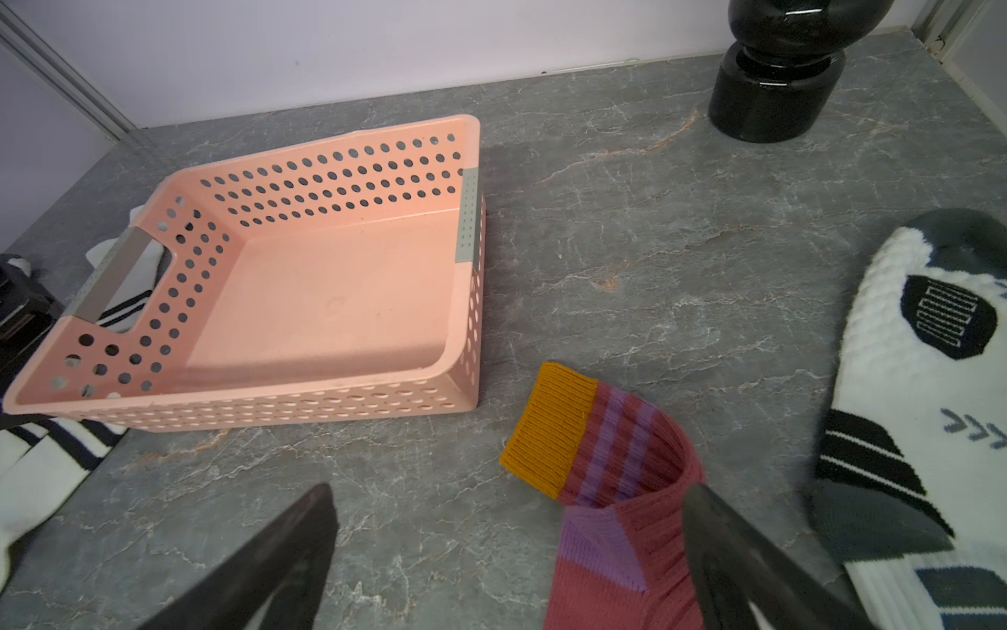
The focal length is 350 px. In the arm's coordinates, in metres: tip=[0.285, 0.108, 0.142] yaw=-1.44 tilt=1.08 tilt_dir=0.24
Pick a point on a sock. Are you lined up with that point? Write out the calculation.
Sock: at (596, 447)
Where the gripper would land if it went straight down: (551, 539)
Gap right in the picture ≈ 0.030 m
Gap up in the picture ≈ 0.044 m
Picture right, in the arm's axes = (cos(yaw), sin(yaw)) = (cos(-1.44), sin(-1.44)) = (0.130, -0.991)
Picture up, in the arm's axes = (-sin(yaw), cos(yaw)) = (0.991, 0.130)
Move = gap right × picture right + gap up × picture up = 0.030 × (0.130, -0.991) + 0.044 × (0.991, 0.130) = (0.048, -0.024) m
New position = tip + move = (0.285, 0.108) + (0.048, -0.024) = (0.333, 0.084) m
Length of the move = √(0.048² + (-0.024)²) = 0.054 m
Lined up (within 0.02 m)? 0.054 ≥ 0.02, so no
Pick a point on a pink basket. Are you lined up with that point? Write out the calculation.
Pink basket: at (312, 316)
Where the gripper would land if it went straight down: (551, 539)
Gap right in the picture ≈ -0.201 m
Gap up in the picture ≈ 0.157 m
Picture right, in the arm's axes = (cos(yaw), sin(yaw)) = (cos(-1.44), sin(-1.44)) = (0.130, -0.991)
Picture up, in the arm's axes = (-sin(yaw), cos(yaw)) = (0.991, 0.130)
Move = gap right × picture right + gap up × picture up = -0.201 × (0.130, -0.991) + 0.157 × (0.991, 0.130) = (0.129, 0.220) m
New position = tip + move = (0.285, 0.108) + (0.129, 0.220) = (0.414, 0.328) m
Length of the move = √(0.129² + 0.220²) = 0.255 m
Lined up (within 0.02 m)? 0.255 ≥ 0.02, so no
